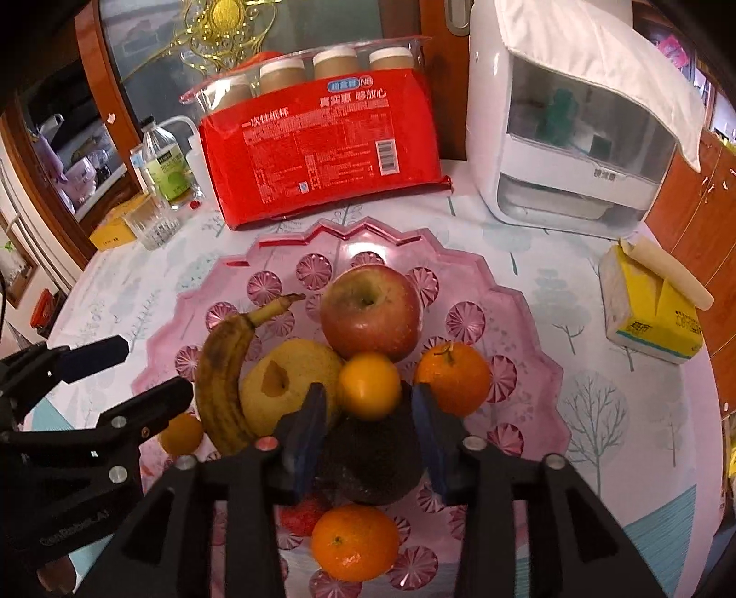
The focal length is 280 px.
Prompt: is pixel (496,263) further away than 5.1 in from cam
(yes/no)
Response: yes

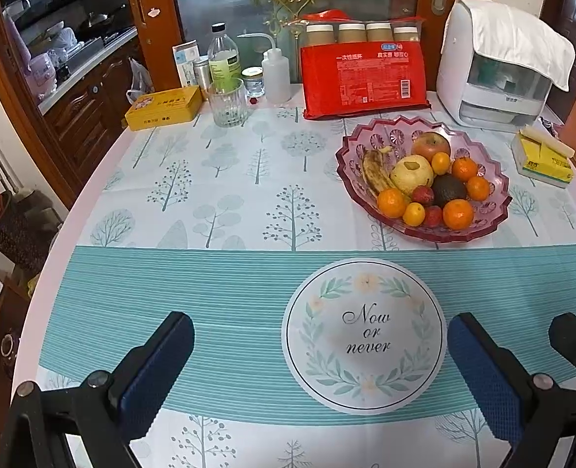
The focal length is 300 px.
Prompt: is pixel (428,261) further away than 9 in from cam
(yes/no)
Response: yes

